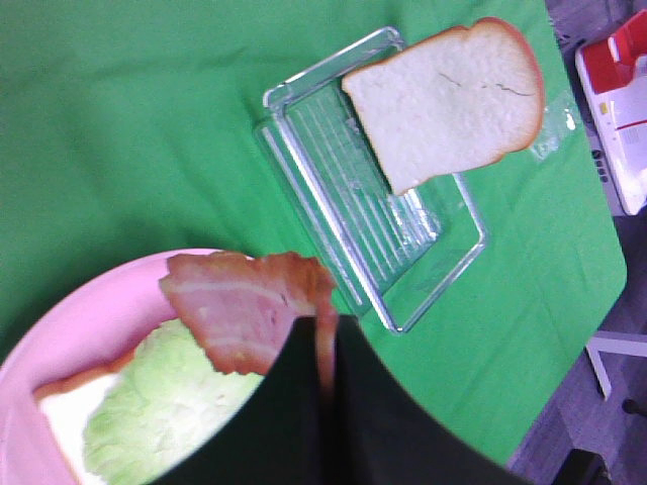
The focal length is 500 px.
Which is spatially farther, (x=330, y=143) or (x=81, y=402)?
(x=330, y=143)

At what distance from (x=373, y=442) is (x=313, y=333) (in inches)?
1.51

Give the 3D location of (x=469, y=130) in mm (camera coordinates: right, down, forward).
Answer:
(109, -66, 367)

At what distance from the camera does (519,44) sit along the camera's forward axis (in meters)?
0.329

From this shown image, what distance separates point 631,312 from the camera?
2161 millimetres

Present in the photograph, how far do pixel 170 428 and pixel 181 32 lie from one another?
0.808 feet

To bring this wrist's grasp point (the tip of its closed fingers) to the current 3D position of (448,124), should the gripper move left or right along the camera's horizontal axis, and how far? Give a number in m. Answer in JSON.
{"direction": "right", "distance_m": 0.094}

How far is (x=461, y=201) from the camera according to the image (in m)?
0.432

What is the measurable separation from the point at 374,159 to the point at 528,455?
1552 millimetres

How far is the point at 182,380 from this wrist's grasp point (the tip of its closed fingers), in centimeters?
19.3

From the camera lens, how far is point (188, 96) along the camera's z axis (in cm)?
33.2

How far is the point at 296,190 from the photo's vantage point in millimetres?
374

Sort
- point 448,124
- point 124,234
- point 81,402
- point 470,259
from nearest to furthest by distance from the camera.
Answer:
point 81,402 → point 124,234 → point 448,124 → point 470,259

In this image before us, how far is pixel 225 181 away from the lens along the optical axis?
34.2 cm

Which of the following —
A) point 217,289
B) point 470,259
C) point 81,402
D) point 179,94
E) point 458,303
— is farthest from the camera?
point 458,303

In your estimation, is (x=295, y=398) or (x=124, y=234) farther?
(x=124, y=234)

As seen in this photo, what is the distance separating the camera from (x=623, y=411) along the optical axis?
1988 mm

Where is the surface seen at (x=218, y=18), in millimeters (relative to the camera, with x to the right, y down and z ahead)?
(-71, -141, 350)

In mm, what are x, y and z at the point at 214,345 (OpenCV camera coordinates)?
(-39, 46, 183)

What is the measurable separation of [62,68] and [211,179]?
10.7cm

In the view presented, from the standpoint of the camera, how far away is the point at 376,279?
41.7 cm

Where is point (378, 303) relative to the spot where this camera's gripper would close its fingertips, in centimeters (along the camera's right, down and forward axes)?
(4.1, 2.8, 23.6)

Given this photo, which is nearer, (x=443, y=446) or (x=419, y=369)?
(x=443, y=446)

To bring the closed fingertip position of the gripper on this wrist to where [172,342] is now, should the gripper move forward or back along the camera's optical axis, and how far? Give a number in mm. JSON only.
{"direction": "forward", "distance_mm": 163}

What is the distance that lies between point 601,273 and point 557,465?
1375mm

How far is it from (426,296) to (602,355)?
1876mm

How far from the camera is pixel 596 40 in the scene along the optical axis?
61.33 inches
